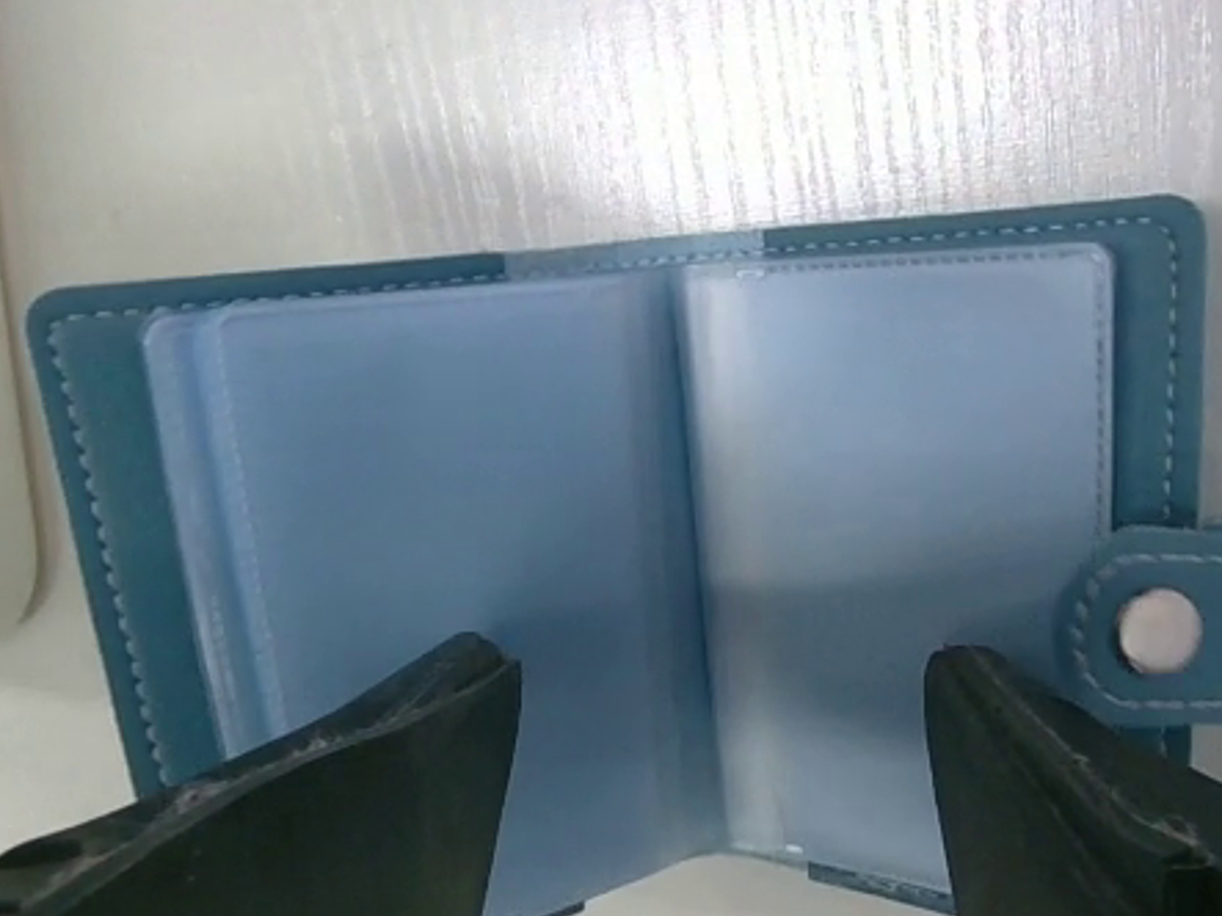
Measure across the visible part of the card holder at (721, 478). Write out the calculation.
Real size ~ 13.0 cm
Opposite edges: (99, 627), (1117, 544)
Apparent size = sqrt((1117 - 99)**2 + (627 - 544)**2) = 1021 px
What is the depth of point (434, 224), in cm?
18.0
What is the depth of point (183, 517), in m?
0.14
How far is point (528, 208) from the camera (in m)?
0.17
